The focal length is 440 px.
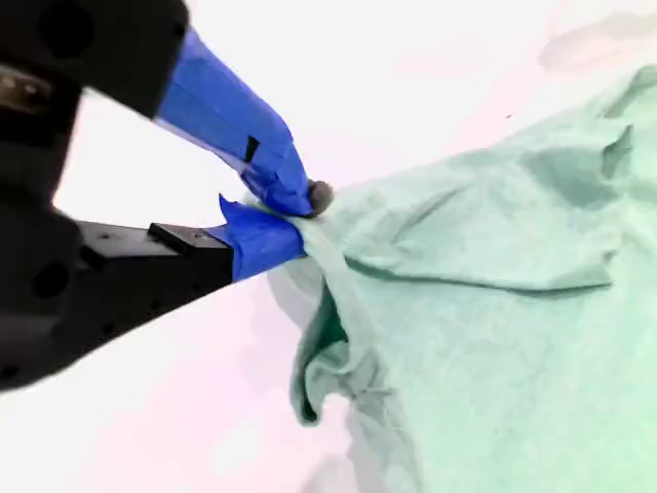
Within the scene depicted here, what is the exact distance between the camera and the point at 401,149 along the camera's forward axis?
268 millimetres
